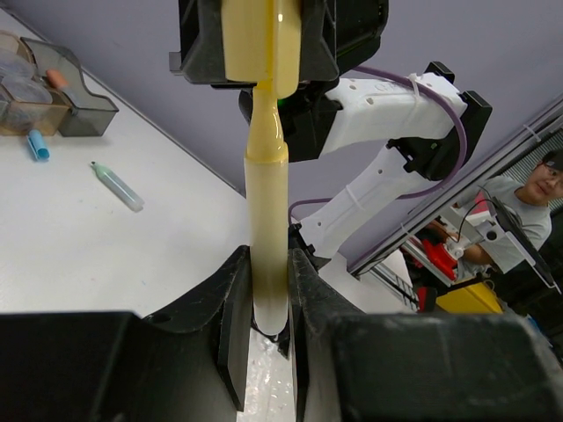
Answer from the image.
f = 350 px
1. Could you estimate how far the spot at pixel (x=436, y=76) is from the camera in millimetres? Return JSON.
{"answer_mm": 397}
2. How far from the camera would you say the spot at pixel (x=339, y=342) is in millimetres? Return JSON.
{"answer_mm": 33}
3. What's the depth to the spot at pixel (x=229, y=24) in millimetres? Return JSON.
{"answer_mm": 89}
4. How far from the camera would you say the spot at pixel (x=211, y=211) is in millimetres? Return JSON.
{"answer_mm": 682}
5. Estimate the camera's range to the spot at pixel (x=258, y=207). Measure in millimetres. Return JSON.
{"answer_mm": 114}
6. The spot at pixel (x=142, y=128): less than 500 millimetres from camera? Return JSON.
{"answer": false}
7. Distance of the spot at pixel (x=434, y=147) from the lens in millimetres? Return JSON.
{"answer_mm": 418}
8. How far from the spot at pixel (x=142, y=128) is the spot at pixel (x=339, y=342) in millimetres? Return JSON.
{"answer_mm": 763}
